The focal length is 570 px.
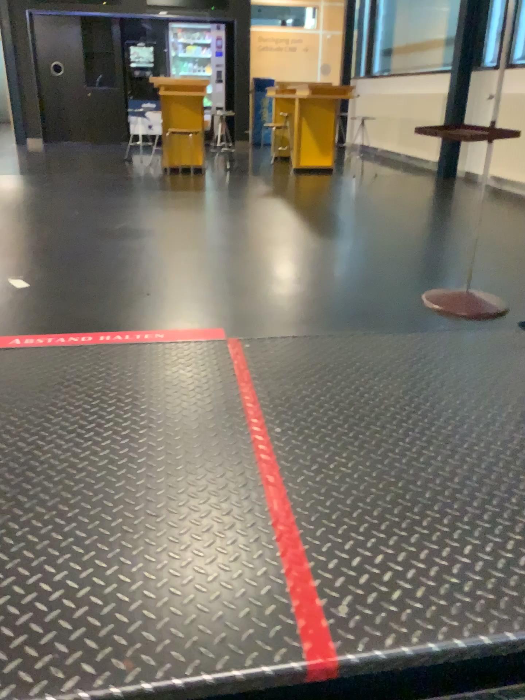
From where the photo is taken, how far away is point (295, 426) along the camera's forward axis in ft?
4.94

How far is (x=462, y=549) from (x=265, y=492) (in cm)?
41

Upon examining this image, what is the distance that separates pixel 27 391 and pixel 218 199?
10.5 feet

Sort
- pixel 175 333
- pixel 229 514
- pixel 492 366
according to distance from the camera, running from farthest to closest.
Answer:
1. pixel 175 333
2. pixel 492 366
3. pixel 229 514

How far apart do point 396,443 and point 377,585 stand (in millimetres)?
476

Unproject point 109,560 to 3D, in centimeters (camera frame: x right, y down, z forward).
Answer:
(-28, 40, 106)

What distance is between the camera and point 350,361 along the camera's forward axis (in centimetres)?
189

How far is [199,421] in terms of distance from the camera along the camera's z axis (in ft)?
4.99

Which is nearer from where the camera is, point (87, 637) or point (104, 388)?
point (87, 637)

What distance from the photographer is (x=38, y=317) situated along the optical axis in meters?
2.22

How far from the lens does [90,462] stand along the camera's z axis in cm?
134

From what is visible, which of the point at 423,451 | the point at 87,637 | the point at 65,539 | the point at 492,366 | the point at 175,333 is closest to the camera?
the point at 87,637

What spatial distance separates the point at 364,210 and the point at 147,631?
12.4ft

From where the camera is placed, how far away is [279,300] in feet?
7.93

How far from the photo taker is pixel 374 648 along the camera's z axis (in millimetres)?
910

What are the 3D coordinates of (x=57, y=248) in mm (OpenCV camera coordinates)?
(-1125, -516, 3172)

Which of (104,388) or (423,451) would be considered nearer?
(423,451)

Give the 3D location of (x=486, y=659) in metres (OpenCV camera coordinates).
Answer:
(0.38, 0.54, 0.97)

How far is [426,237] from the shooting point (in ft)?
11.5

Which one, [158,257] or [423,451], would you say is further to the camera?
[158,257]

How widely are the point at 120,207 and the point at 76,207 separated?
32 cm

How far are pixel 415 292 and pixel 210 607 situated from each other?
1.89 meters

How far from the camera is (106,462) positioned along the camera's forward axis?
4.41 ft
